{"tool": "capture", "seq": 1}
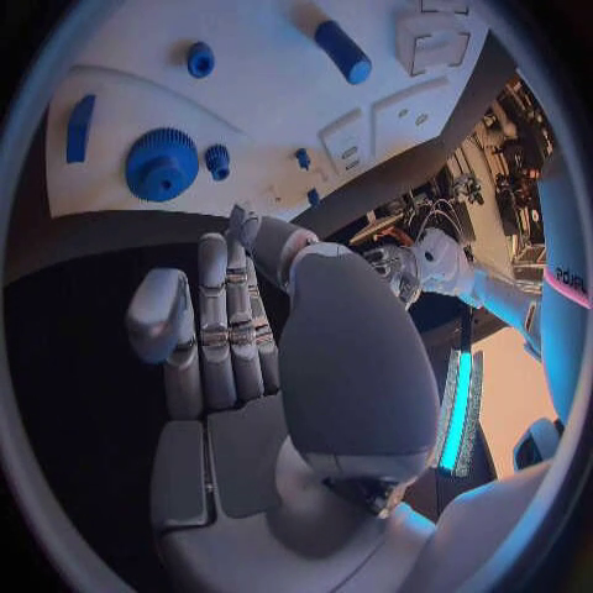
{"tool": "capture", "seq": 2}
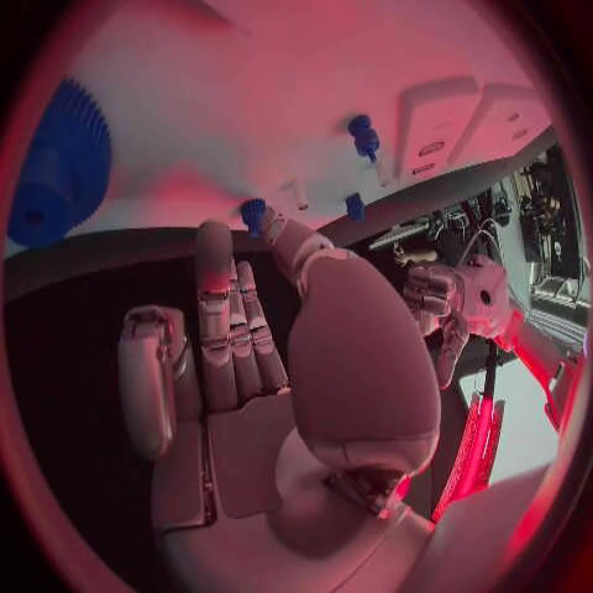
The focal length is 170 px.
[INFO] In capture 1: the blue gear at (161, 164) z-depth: 3.2 inches
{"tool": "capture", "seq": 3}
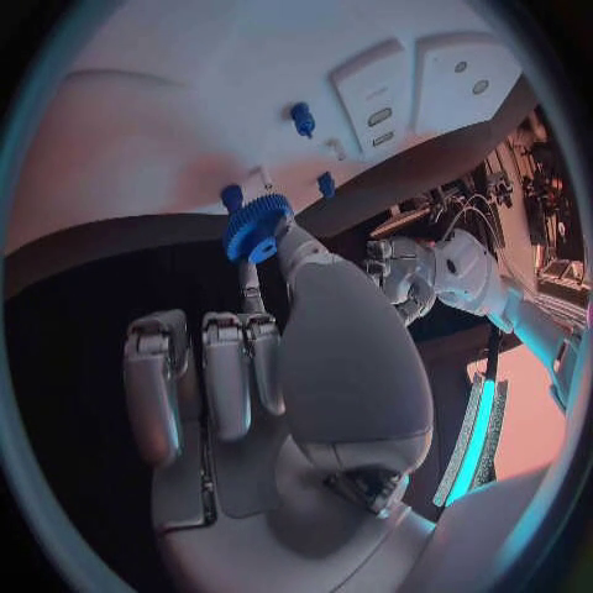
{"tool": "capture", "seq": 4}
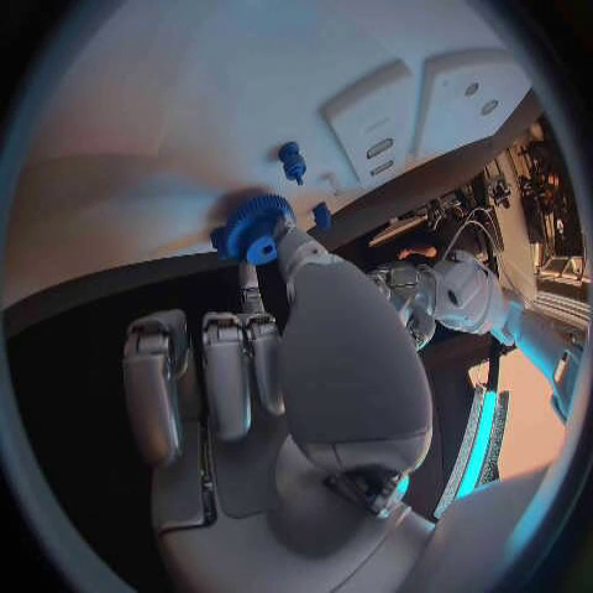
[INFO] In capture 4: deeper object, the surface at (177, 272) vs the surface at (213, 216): the surface at (177, 272)
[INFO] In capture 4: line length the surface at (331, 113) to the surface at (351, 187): 4.6 inches
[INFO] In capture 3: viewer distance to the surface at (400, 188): 12.7 inches
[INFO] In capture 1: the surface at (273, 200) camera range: 10.0 inches
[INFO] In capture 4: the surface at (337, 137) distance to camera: 3.3 inches
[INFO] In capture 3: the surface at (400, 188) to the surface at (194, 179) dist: 17.0 inches
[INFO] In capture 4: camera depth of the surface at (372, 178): 5.8 inches
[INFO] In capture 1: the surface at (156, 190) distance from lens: 3.7 inches
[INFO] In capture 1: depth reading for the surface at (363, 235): 62.6 inches
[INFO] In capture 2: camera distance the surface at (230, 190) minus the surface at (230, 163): 0.9 inches
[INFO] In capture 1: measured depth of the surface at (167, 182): 3.8 inches
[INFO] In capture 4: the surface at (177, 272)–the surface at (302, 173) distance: 7.7 inches
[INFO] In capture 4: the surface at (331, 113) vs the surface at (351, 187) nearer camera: the surface at (331, 113)
